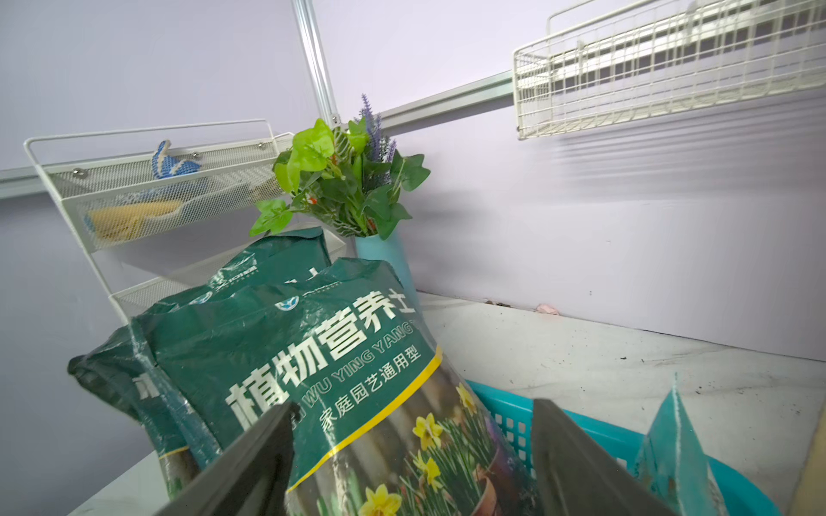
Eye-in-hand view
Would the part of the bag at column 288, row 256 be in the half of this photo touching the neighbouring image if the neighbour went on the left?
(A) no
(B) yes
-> B
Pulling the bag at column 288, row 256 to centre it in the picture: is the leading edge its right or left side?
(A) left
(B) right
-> B
